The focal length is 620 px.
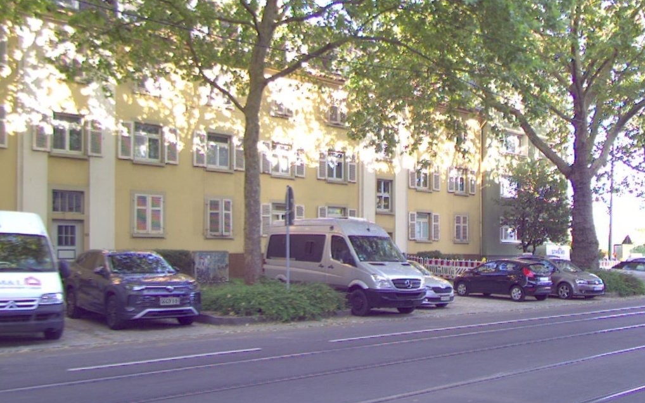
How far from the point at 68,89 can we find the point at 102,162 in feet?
9.67

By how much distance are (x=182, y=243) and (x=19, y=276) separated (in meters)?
13.0

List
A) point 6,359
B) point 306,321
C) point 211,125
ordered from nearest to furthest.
point 6,359
point 306,321
point 211,125

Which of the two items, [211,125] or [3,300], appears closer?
[3,300]

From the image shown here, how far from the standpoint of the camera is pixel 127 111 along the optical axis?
2665 cm

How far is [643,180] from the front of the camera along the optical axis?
36.6 m

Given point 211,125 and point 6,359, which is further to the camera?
point 211,125

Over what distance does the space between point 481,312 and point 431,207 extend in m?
22.9

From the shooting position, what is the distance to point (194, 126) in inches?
1119

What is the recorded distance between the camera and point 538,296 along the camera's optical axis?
21.5 metres

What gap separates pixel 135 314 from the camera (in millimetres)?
14876

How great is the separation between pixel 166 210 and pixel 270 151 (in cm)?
615

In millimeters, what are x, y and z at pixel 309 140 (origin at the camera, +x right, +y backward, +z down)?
(-632, -32483, -3006)

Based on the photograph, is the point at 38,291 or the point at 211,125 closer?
the point at 38,291

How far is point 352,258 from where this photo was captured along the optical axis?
16562mm

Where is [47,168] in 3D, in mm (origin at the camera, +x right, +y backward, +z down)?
(-10488, -24478, -1170)

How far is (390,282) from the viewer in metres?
16.0

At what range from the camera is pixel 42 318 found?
11056 millimetres

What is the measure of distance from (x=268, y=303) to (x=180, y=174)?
14.6 metres

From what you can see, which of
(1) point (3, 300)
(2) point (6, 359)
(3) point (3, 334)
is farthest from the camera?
(3) point (3, 334)

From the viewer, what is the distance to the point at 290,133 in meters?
31.8

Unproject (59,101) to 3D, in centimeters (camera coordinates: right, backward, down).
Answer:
(-1015, -2492, -369)

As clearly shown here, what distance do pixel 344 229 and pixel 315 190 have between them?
15436mm
